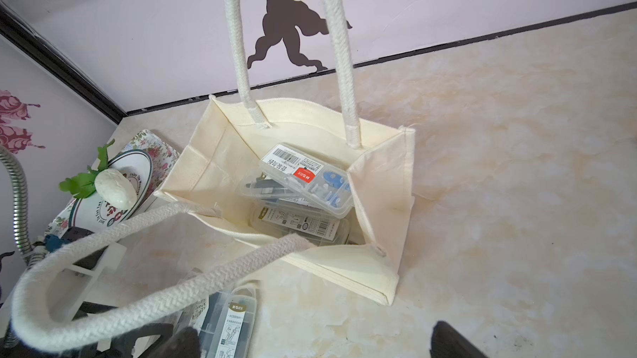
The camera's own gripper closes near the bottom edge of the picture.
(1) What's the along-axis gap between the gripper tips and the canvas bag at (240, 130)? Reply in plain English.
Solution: 0.236 metres or so.
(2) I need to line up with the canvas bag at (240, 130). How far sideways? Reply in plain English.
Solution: It's 0.095 metres left.
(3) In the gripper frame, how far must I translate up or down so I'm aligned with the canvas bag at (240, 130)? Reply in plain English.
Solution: Moving 0.033 metres up aligns it.
